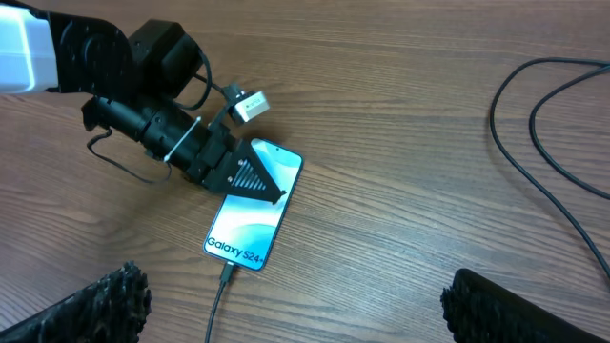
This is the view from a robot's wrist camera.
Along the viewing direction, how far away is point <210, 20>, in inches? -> Somewhere near 23.1 in.
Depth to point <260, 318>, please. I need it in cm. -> Looks like 35.4 cm.
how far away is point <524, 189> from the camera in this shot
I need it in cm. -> 34.7 cm from the camera.
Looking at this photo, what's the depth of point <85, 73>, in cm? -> I'd estimate 23.5 cm.
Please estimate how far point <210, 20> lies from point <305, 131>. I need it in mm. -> Approximately 327 mm.
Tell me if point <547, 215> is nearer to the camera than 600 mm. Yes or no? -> yes
